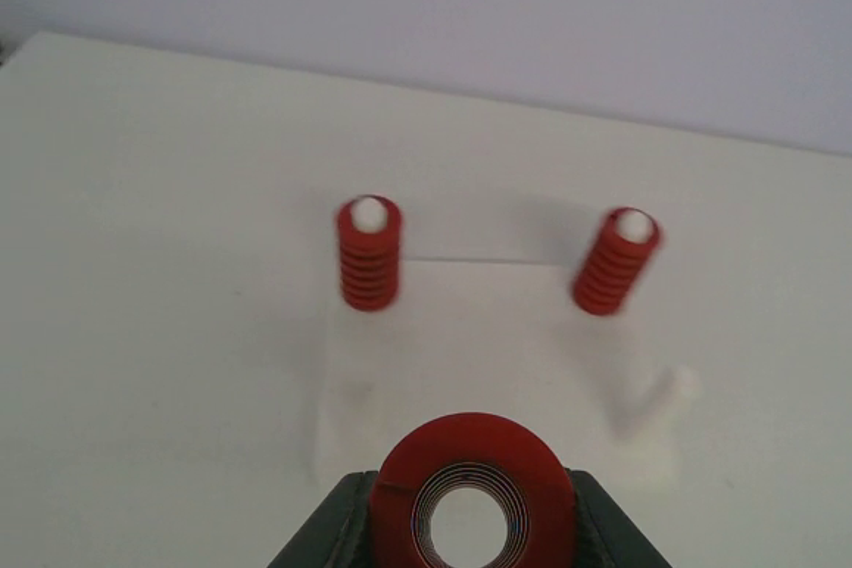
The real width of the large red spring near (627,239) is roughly 1 inch.
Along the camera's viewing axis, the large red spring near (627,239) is 10 inches out.
